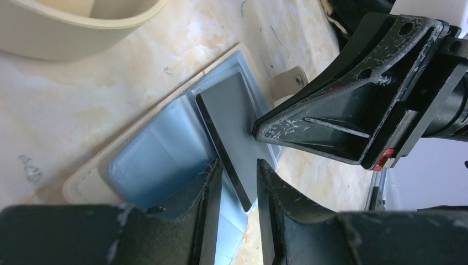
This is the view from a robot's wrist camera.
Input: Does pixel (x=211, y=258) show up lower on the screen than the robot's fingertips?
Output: Yes
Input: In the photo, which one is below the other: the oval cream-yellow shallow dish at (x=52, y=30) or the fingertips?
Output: The fingertips
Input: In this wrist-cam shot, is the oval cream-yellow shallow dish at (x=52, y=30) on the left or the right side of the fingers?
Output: Left
